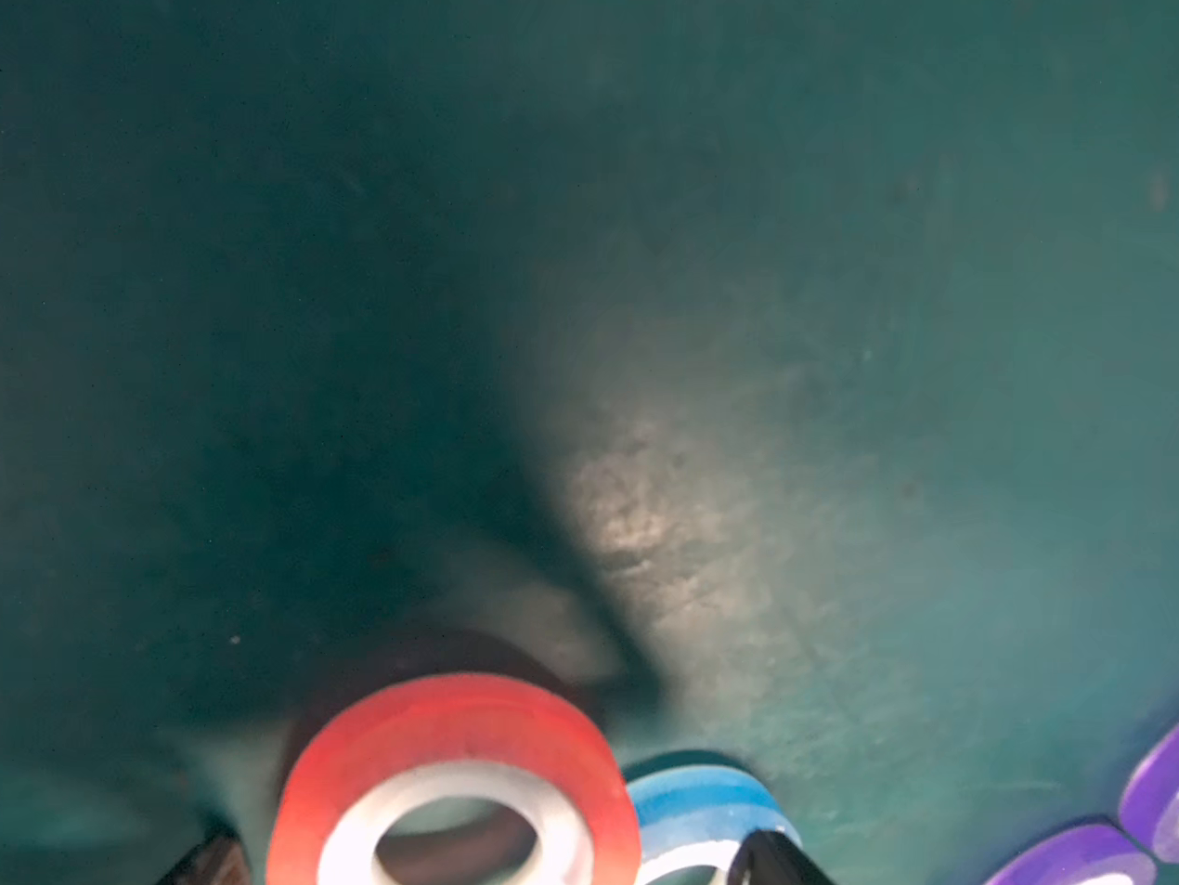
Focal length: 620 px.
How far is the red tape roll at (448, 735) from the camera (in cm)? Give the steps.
Real span: about 5.5 cm
Opposite edges: (272, 837), (639, 837)
Span in pixels = 639 - 272 = 367 px
Distance = focal length * real span / span in pixels = 620 * 5.5 / 367 = 9.3 cm
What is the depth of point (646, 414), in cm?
7.8
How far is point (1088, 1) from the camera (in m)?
0.07
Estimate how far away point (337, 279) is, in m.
0.06
